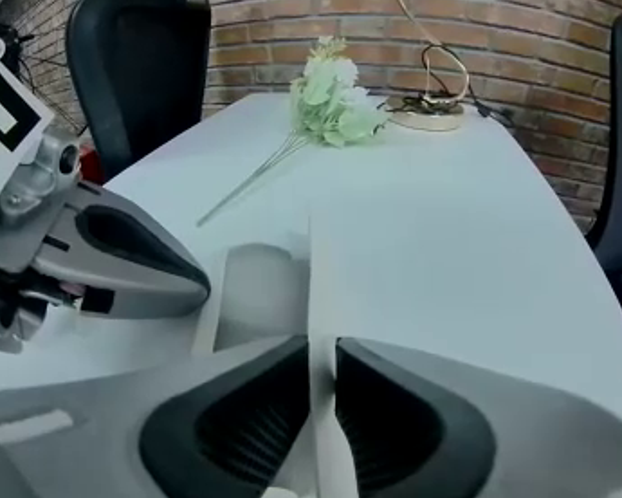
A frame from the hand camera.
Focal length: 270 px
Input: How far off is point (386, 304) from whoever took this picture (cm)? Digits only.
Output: 18.9
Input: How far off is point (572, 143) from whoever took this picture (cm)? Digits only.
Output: 50.4
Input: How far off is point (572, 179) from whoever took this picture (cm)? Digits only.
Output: 56.3
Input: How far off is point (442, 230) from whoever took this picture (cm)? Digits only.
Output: 23.6
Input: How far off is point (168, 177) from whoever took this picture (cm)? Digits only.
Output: 34.3
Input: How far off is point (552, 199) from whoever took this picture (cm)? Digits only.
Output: 25.4
